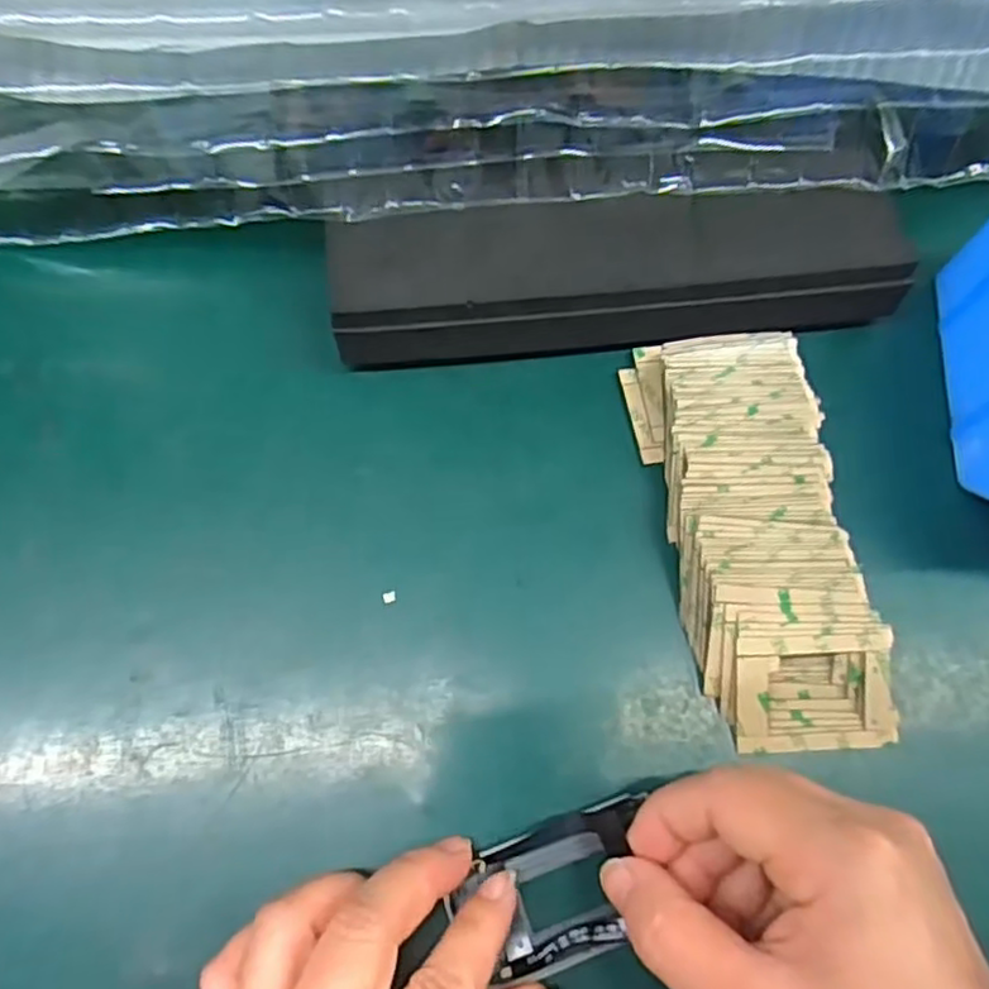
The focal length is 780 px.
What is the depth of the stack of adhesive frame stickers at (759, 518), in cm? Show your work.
Opposite edges: (697, 339), (825, 750)
Physical span ≈ 15.4 cm
Span in pixels = √((825 - 697)² + (750 - 339)²) = 430 px
Distance from the camera = focal length × physical span / span in pixels = 780 × 15.4 / 430 = 27.9 cm
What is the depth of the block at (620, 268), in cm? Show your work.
Opposite edges: (328, 297), (916, 249)
Physical span ≈ 22.7 cm
Span in pixels = √((916 - 328)² + (297 - 249)²) = 590 px
Distance from the camera = focal length × physical span / span in pixels = 780 × 22.7 / 590 = 30.0 cm
